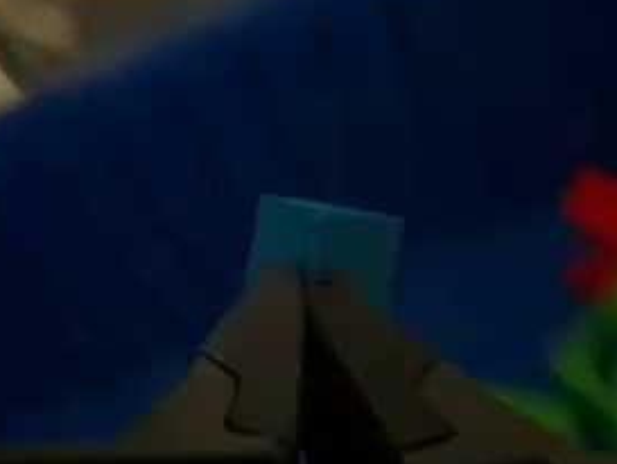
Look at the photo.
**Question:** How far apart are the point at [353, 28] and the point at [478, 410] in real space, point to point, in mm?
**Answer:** 248 millimetres

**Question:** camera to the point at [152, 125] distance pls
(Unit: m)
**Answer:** 0.300 metres

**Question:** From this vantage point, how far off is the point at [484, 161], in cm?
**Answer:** 38.0 centimetres

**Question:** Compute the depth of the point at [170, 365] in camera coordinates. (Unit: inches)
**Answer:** 16.7 inches

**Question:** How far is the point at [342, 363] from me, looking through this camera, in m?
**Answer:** 0.077 metres

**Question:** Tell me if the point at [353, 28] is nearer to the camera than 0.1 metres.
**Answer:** no

